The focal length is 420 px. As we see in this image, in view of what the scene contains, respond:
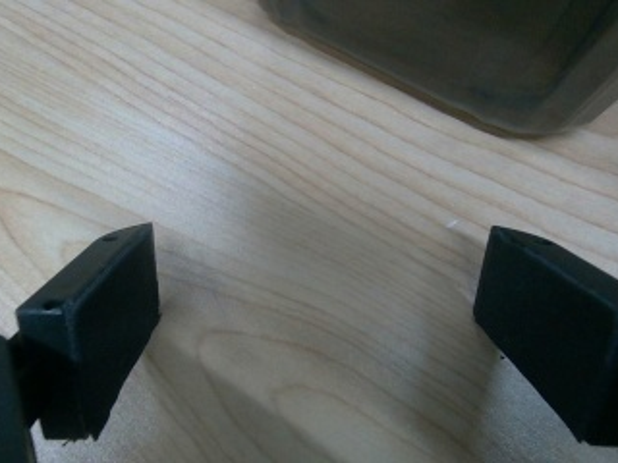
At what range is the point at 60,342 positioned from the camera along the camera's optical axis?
0.058 metres

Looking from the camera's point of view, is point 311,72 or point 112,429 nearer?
point 112,429

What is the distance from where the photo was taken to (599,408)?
65 millimetres

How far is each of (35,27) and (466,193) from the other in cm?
15.8

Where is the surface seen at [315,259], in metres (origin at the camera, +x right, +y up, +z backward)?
(0.001, -0.007, -0.108)

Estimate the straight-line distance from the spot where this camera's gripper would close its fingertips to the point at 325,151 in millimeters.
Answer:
33

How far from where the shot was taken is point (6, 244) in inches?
4.11

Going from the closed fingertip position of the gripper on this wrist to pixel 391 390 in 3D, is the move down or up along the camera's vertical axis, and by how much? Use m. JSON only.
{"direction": "down", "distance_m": 0.029}

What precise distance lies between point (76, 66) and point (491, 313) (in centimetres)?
14.6

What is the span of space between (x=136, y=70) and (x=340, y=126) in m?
0.072

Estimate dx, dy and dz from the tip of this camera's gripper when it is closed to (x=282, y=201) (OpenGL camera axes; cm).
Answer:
(-0.7, 1.5, -0.3)

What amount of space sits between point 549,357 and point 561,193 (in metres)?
0.066

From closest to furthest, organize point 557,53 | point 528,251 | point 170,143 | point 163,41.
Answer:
point 528,251
point 557,53
point 170,143
point 163,41

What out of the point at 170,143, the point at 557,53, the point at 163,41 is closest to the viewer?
the point at 557,53

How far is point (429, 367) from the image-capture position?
97mm

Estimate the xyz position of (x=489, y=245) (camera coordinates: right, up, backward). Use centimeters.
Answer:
(3.6, -0.3, -8.8)

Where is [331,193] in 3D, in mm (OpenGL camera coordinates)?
(6, 11, -118)

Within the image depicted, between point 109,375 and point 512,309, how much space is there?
0.074 metres

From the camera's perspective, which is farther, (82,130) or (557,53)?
(82,130)

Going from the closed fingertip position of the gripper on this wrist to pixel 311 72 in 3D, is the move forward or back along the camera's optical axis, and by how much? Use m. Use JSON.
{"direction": "forward", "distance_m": 0.028}

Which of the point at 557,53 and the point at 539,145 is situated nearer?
the point at 557,53

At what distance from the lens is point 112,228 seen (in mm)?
109

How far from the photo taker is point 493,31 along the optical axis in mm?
108

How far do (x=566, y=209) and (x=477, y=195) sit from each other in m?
0.024

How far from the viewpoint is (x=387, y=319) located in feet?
0.335

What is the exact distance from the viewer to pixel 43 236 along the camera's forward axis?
106mm

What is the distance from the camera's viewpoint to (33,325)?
2.26 inches
